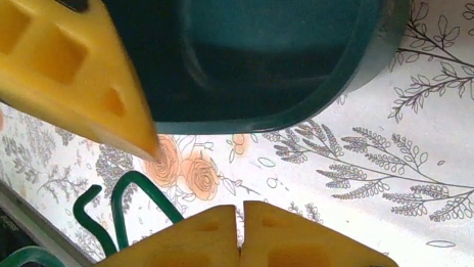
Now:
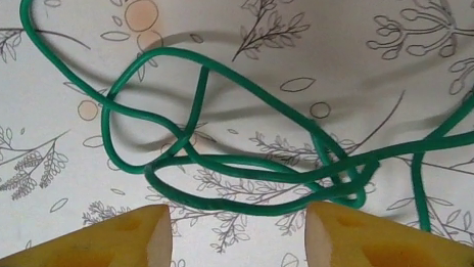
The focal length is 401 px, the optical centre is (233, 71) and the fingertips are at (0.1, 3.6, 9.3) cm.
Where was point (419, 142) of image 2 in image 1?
out of view
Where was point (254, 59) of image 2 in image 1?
out of view
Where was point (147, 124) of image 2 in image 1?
out of view
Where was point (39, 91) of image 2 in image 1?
out of view
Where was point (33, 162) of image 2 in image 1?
[435, 193]
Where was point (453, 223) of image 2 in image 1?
out of view
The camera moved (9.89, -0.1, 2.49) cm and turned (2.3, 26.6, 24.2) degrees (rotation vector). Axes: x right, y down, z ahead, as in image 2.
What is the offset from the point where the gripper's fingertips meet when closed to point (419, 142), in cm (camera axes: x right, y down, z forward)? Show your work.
Same point in image 1: out of view, so can't triangulate
Depth ≈ 12.1 cm
Right of the camera = (x − centre x) × depth / focal length = (419 − 233) × 12.1 / 401 = 5.6 cm
Down from the camera = (y − centre y) × depth / focal length = (142 − 71) × 12.1 / 401 = 2.1 cm
Offset = (right, down, depth) − fingertips = (5.6, 2.1, 12.1) − (0.1, 3.6, 9.3) = (5.5, -1.5, 2.8) cm
Is that point where the fingertips would close? no
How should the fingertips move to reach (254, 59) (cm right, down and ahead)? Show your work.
Same point in image 1: out of view, so can't triangulate
Depth ≈ 13.3 cm
Right of the camera = (x − centre x) × depth / focal length = (254 − 233) × 13.3 / 401 = 0.7 cm
Down from the camera = (y − centre y) × depth / focal length = (59 − 71) × 13.3 / 401 = -0.4 cm
Offset = (right, down, depth) − fingertips = (0.7, -0.4, 13.3) − (0.1, 3.6, 9.3) = (0.6, -4.0, 4.0) cm
Is that point where the fingertips would close? no
